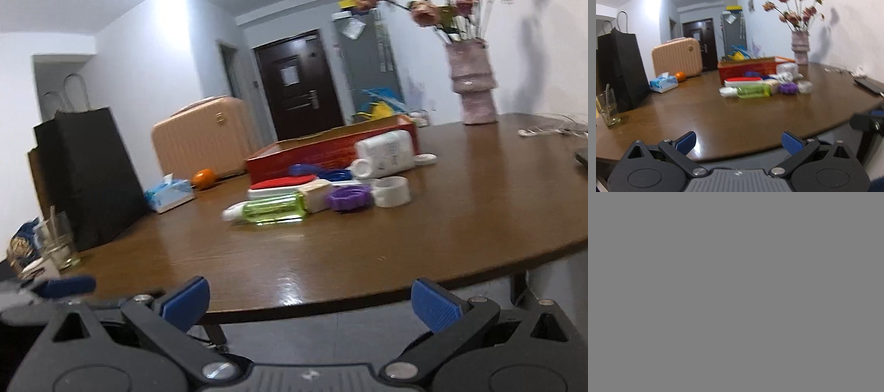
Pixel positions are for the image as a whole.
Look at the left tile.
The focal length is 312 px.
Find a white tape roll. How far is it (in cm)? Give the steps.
Location: (391, 190)
Opposite edges: (372, 196), (409, 187)
Apparent span = √((409 − 372)² + (196 − 187)²) = 38 px
Actual span ≈ 4.7 cm
Distance = focal length × actual span ÷ apparent span = 312 × 4.7 ÷ 38 = 38.6 cm
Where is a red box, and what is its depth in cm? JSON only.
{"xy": [332, 149], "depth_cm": 55.0}
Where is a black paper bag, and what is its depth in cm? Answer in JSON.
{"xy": [85, 172], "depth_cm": 55.9}
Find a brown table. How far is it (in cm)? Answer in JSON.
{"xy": [352, 247], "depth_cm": 29.8}
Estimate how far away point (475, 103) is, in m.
0.73
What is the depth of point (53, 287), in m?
0.20
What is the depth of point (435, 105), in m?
1.93
